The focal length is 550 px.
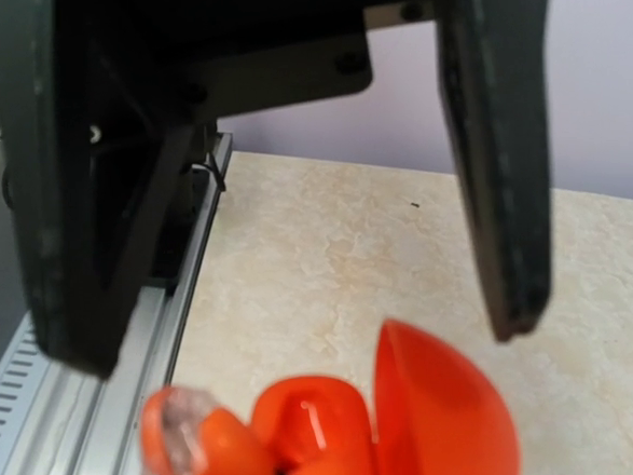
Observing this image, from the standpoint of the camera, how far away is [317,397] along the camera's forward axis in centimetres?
9.3

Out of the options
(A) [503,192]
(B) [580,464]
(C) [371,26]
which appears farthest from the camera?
(B) [580,464]

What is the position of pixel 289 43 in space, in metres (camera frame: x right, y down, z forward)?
(-0.006, -0.042, 0.115)

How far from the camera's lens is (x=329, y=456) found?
78mm

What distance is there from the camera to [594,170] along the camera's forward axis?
77.0 centimetres

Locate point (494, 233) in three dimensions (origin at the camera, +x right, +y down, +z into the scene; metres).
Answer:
(0.021, 0.000, 0.065)

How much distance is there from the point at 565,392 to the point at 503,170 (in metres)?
0.428

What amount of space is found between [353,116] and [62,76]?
0.658 metres

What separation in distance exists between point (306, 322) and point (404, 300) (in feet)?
0.319

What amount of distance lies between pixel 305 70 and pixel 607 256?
595 mm

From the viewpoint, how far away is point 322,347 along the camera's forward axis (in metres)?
0.440

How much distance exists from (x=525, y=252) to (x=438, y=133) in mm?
698

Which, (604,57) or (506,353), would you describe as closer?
(506,353)

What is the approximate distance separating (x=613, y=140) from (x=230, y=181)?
1.805 ft

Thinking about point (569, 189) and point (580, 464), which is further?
point (569, 189)

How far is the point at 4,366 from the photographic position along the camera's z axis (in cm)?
37.3

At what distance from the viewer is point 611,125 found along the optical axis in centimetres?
73.0

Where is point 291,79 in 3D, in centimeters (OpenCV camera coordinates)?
(-0.6, -3.6, 12.3)

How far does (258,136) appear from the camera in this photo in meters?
0.736

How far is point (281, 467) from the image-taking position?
76mm

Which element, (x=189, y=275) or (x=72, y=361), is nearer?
(x=72, y=361)

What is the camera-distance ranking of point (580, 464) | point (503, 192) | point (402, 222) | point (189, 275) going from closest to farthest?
point (503, 192) < point (580, 464) < point (189, 275) < point (402, 222)

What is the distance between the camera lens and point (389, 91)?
0.696 metres
